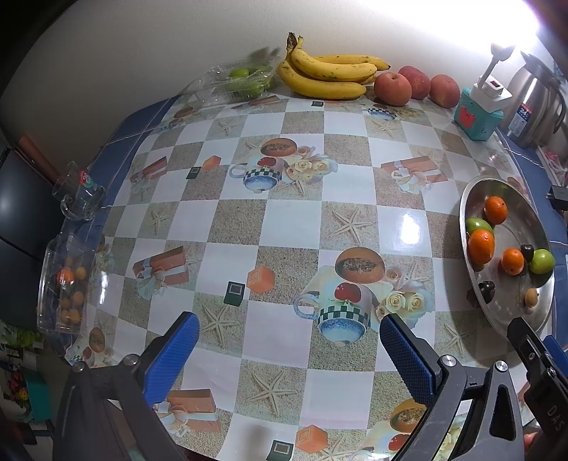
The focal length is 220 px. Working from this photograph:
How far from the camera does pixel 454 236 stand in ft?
0.698

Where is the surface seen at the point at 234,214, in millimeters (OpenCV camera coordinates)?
(-65, -44, 261)

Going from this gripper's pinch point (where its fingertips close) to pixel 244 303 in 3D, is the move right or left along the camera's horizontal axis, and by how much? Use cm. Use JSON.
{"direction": "left", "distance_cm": 4.5}

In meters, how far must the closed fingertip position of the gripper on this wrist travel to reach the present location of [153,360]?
0.084

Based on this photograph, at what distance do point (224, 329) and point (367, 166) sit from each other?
0.870ft

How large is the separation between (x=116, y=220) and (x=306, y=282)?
0.341m

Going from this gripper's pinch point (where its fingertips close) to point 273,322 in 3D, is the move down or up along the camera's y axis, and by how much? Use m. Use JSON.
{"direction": "down", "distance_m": 0.037}

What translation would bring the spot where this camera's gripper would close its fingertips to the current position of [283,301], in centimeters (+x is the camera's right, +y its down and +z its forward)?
(-0.4, 1.7, 8.4)

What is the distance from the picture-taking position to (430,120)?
28.7 cm

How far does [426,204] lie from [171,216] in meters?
0.343

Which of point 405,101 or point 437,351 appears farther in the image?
point 405,101

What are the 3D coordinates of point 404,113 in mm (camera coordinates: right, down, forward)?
(213, -249, 297)

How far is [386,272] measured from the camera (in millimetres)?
212

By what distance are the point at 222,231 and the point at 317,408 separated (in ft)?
0.731

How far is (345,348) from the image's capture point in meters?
0.190

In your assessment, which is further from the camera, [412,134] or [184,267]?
[412,134]

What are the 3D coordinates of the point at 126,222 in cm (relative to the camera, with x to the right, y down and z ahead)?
(-27.0, -4.6, 29.0)

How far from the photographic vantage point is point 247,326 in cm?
21.0

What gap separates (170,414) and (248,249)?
226mm

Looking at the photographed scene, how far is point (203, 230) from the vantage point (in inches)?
10.19

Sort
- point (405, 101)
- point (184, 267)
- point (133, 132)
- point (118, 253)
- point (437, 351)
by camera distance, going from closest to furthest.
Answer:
1. point (437, 351)
2. point (184, 267)
3. point (118, 253)
4. point (405, 101)
5. point (133, 132)

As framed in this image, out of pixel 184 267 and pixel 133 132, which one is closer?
pixel 184 267

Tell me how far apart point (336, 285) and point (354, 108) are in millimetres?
305

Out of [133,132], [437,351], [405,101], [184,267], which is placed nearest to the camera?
[437,351]

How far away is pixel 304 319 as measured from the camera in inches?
8.05

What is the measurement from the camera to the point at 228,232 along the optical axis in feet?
0.831

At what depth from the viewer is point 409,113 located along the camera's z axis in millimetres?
297
